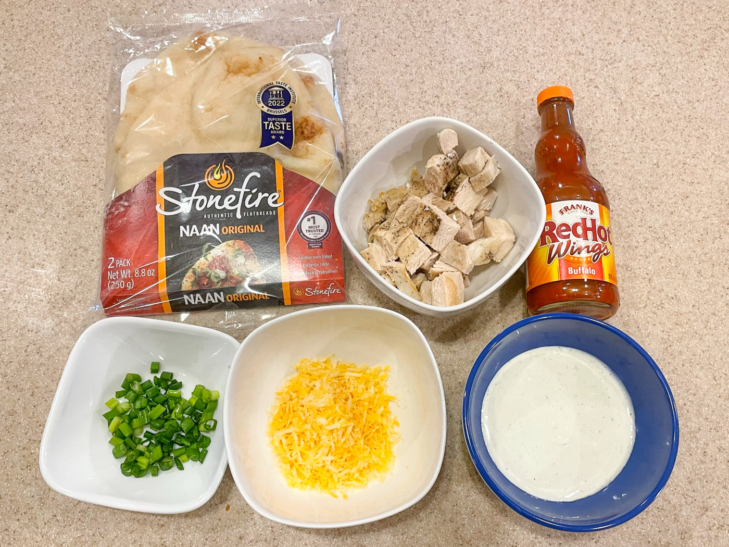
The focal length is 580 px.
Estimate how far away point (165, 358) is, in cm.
46.0
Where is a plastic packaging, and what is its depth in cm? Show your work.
Pixel: (222, 164)
Endpoints: (207, 322), (240, 11)
Size in the image = sqrt((240 - 207)^2 + (322 - 11)^2) = 313 px
True size: about 25.3 cm
Depth = focal length * true size / size in the image = 580 * 25.3 / 313 = 46.9 cm
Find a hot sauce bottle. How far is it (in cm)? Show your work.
Pixel: (570, 221)
Endpoints: (557, 85), (579, 313)
Size in the image = sqrt((579 - 557)^2 + (313 - 85)^2) = 229 px
True size: about 16.7 cm
Depth = focal length * true size / size in the image = 580 * 16.7 / 229 = 42.3 cm
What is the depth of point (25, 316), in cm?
47.5
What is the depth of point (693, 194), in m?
0.49
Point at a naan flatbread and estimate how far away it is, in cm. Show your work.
Pixel: (223, 109)
Endpoints: (125, 107), (337, 114)
Size in the image = sqrt((337 - 125)^2 + (114 - 107)^2) = 212 px
True size: about 17.4 cm
Depth = focal length * true size / size in the image = 580 * 17.4 / 212 = 47.6 cm
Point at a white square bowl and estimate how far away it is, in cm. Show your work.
Pixel: (348, 347)
Endpoints: (234, 474), (431, 351)
Size in the image = sqrt((431 - 234)^2 + (474 - 351)^2) = 232 px
True size: about 17.2 cm
Depth = focal length * true size / size in the image = 580 * 17.2 / 232 = 43.0 cm
